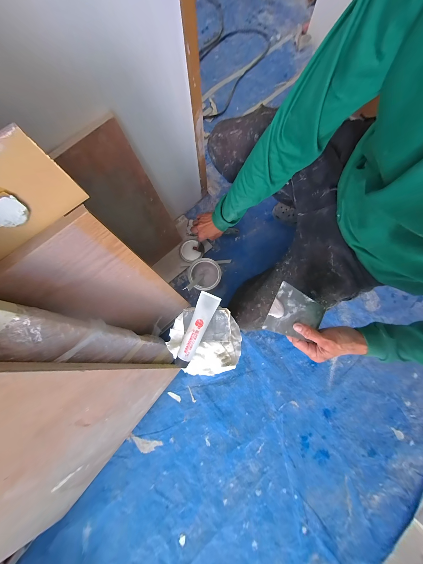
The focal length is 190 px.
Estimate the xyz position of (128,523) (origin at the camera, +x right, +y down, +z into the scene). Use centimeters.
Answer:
(-25.0, 73.0, 56.1)

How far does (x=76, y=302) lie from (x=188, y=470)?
25.49 inches

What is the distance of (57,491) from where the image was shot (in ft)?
1.526

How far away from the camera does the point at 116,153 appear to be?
364 mm

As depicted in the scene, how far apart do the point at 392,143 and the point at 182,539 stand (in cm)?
104.0

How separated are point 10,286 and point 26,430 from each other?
0.767 ft

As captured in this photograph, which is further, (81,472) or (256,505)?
(256,505)

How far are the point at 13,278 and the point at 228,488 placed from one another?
78.3 centimetres

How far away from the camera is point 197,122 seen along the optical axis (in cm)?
47.9

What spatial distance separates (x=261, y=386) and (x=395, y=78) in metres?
0.709

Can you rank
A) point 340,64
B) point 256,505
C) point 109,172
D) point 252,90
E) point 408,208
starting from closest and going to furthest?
1. point 340,64
2. point 408,208
3. point 109,172
4. point 256,505
5. point 252,90

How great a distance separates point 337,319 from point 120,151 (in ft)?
2.647

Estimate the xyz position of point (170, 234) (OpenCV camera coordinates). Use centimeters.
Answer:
(-14.3, -16.4, 64.5)

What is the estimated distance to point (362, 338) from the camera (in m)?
0.332

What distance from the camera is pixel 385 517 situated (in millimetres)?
533

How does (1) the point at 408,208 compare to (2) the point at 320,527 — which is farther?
(2) the point at 320,527

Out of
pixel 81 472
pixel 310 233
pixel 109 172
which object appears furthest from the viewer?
pixel 81 472

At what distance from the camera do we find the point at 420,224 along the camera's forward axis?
227 mm

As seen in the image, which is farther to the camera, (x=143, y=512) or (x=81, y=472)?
(x=143, y=512)

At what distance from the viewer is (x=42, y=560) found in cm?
54.3

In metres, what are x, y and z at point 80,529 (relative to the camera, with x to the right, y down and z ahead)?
(-0.389, 0.736, 0.551)

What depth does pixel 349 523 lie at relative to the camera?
0.548m

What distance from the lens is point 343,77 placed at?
204mm
